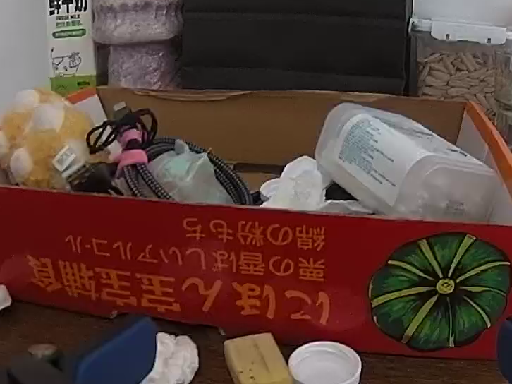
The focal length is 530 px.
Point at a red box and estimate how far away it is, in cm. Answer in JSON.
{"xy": [380, 284], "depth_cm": 21.1}
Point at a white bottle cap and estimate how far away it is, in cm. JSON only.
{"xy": [325, 370], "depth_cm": 20.6}
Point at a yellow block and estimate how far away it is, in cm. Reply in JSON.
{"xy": [254, 361], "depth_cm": 20.6}
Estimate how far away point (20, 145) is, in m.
0.256
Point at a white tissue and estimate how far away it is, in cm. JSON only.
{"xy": [176, 355], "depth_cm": 20.0}
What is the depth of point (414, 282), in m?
0.208
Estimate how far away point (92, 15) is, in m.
0.604
